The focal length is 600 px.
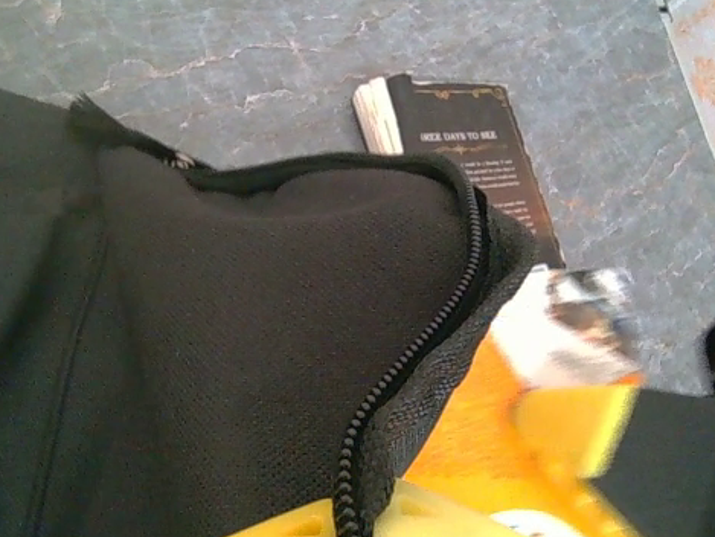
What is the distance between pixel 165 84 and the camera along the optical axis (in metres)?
0.41

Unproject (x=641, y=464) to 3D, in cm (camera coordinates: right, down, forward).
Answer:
(8.3, 5.7, 17.3)

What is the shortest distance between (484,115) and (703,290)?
0.874 feet

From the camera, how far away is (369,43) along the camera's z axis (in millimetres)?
491

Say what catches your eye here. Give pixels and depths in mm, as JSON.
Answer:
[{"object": "worktop", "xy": [252, 17], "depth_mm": 456}, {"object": "black book", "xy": [456, 138], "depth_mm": 481}]

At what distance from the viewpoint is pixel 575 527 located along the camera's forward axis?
7.48 inches

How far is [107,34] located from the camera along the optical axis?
1.340 feet

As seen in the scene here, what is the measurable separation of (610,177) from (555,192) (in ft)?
0.23

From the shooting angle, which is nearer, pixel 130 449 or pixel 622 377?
pixel 622 377

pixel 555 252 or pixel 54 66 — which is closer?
pixel 54 66

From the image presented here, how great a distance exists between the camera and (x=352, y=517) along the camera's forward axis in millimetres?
77

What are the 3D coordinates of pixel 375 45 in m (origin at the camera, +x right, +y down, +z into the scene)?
(0.015, -0.180, 0.492)

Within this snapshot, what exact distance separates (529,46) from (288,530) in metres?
0.56

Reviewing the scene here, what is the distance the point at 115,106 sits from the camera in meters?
0.40

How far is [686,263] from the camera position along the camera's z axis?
21.90 inches

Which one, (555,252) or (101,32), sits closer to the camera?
(101,32)

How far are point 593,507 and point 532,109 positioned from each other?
16.83 inches

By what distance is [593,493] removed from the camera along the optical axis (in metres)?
0.17
